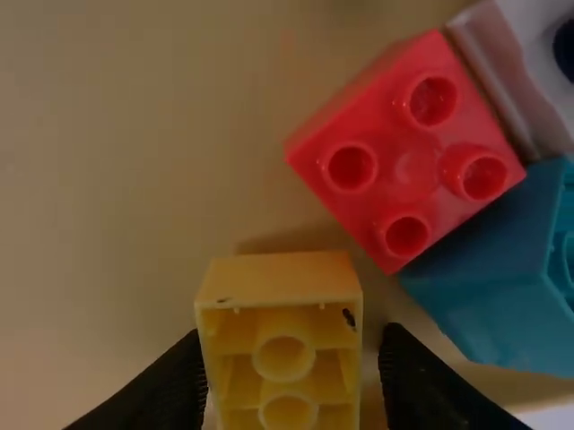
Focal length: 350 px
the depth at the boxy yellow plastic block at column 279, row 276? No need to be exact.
approx. 7 cm

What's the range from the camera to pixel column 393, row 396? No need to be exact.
approx. 8 cm

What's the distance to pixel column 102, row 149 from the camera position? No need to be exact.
approx. 8 cm

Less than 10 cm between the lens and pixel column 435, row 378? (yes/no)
yes

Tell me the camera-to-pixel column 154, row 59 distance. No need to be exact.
approx. 7 cm

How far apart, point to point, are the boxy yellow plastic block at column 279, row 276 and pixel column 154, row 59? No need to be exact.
approx. 5 cm

